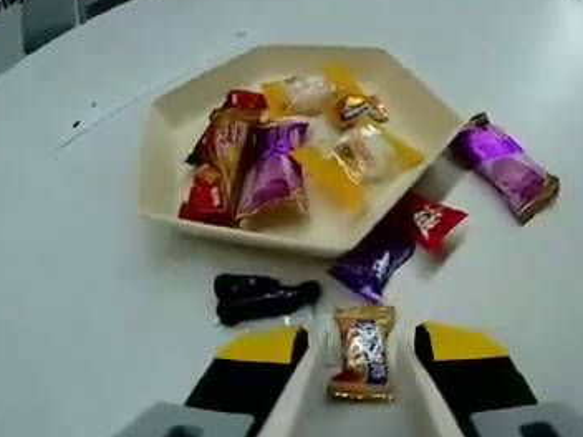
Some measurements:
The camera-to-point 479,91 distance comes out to 10.2 in.
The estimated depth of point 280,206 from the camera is 7.7 in.
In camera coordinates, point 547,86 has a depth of 10.0 in.
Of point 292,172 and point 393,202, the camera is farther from point 292,172.
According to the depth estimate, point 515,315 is 5.5 in from the camera.
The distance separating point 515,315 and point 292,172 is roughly 5.5 in.
